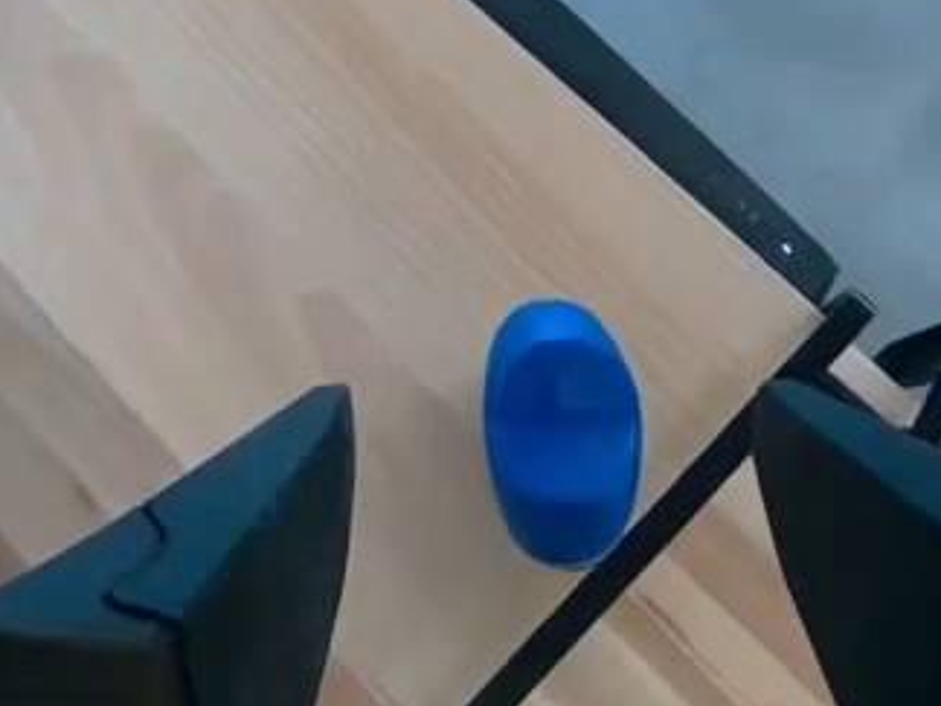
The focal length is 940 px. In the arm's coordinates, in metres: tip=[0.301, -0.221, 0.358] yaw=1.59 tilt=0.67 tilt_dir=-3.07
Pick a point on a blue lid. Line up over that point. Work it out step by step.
Blue lid: pixel (561, 405)
Where the gripper would land: (544, 493)
Offset right in the picture ≈ 0.005 m
Offset up in the picture ≈ 0.022 m
Picture right, in the arm's axes = (cos(yaw), sin(yaw)) = (cos(1.59), sin(1.59)) = (-0.019, 1.000)
Picture up, in the arm's axes = (-sin(yaw), cos(yaw)) = (-1.000, -0.019)
Move = offset right × picture right + offset up × picture up = 0.005 × (-0.019, 1.000) + 0.022 × (-1.000, -0.019) = (-0.022, 0.005) m
New position = tip + move = (0.301, -0.221) + (-0.022, 0.005) = (0.279, -0.216) m
Length of the move = √((-0.022)² + 0.005²) = 0.023 m
Lined up before the move (within 0.02 m)? 0.023 ≥ 0.02, so no
